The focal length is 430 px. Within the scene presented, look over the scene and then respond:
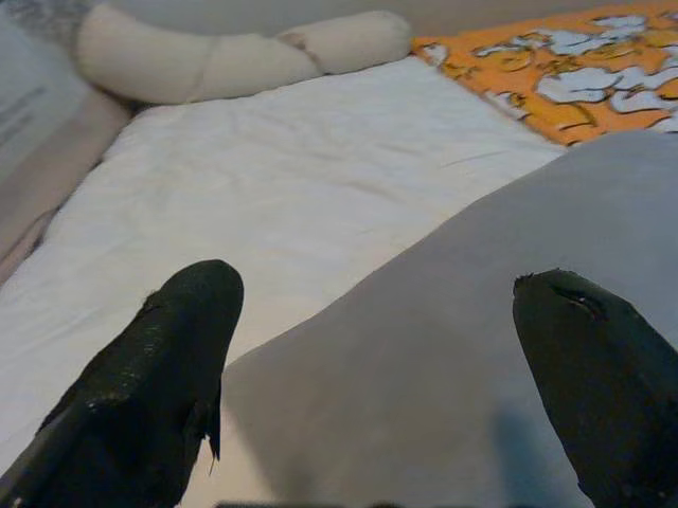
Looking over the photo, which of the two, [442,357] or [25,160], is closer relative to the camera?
[442,357]

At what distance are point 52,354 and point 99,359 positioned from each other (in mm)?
421

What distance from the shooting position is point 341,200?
1.868ft

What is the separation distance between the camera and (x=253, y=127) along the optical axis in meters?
0.809

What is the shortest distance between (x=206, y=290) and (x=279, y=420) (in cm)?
15.4

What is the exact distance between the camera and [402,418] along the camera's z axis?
0.174m

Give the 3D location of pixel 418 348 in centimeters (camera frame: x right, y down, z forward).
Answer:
(3.4, 3.9, 19.0)

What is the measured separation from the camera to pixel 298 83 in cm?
98.3

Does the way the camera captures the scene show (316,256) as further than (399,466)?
Yes

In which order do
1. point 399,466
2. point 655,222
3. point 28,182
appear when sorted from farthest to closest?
point 28,182 > point 655,222 > point 399,466

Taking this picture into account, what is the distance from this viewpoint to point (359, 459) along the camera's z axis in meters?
0.175

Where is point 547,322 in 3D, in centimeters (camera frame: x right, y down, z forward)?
(4.3, 1.3, 9.0)

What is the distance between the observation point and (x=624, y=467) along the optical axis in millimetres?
67

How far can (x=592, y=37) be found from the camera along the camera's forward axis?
3.090ft

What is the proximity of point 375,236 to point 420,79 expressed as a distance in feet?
1.766

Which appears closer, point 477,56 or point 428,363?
point 428,363

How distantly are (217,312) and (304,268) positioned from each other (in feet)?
1.253

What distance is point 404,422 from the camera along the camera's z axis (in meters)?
0.172

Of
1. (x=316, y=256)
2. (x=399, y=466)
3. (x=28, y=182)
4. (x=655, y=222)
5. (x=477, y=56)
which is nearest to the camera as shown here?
(x=399, y=466)

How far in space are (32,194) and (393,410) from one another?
0.676 metres

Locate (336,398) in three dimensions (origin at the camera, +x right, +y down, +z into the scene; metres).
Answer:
(-0.002, 0.064, 0.199)

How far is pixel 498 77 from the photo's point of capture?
821 millimetres

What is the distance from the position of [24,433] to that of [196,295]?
36.7 cm
